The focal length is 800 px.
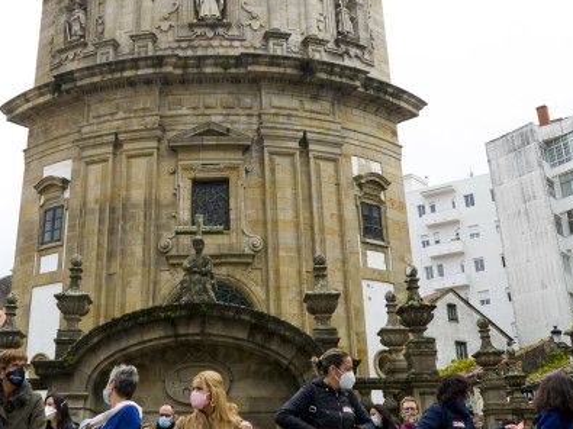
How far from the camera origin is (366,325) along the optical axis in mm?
21001

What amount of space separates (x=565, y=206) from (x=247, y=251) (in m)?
32.7

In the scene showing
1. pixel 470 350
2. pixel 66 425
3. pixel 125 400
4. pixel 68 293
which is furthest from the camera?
pixel 470 350

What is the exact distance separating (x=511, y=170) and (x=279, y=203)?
32829mm

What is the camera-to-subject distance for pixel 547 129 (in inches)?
1978

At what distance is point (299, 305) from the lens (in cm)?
2052

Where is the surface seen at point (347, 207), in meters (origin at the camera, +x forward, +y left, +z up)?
(22.21, -1.60, 0.19)

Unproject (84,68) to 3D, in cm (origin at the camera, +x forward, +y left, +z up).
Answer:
(2246, 585, 420)

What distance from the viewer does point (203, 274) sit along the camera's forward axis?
17.8 metres

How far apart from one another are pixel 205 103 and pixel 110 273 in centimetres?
559

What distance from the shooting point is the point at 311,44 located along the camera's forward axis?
24113 millimetres

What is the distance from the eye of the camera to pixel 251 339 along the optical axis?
53.0ft

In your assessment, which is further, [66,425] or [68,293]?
[68,293]

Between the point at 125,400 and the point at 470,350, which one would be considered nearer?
the point at 125,400

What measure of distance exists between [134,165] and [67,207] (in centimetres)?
220

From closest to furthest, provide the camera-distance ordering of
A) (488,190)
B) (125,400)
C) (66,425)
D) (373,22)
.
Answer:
(125,400), (66,425), (373,22), (488,190)

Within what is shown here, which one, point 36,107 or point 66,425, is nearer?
point 66,425

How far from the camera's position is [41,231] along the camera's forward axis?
22.3 m

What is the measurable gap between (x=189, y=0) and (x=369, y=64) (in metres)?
6.10

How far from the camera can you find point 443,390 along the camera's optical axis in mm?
6807

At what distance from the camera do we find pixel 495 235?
56.9 m

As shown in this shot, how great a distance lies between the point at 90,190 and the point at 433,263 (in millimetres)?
41002

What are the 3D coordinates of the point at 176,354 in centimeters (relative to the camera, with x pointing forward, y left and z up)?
(1614, 229, -285)
